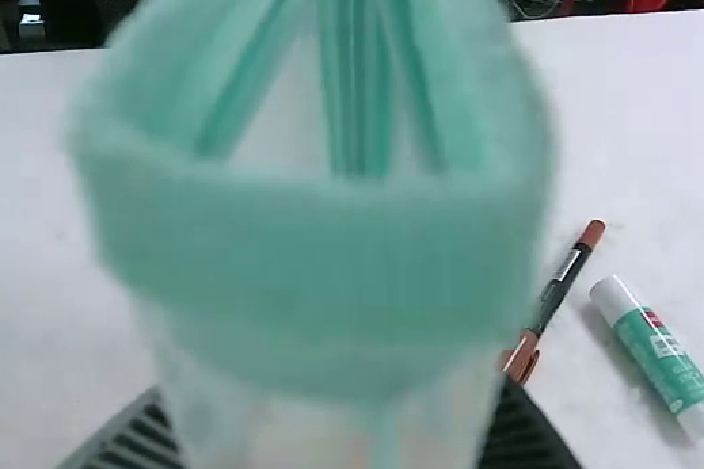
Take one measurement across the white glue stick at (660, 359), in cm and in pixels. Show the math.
True size ≈ 2.0 cm
Edge pixels: (642, 373), (680, 346)
Size in the image = √((680 - 642)² + (373 - 346)²) = 47 px
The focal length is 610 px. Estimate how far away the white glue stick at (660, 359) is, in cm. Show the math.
Distance from the camera = focal length · true size / size in the image = 610 · 2.0 / 47 = 26.0 cm
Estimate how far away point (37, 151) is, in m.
0.370
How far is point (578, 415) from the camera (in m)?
0.259
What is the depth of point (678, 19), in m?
0.520
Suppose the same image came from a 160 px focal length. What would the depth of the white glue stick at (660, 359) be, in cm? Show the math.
Distance from the camera = focal length · true size / size in the image = 160 · 2.0 / 47 = 6.8 cm
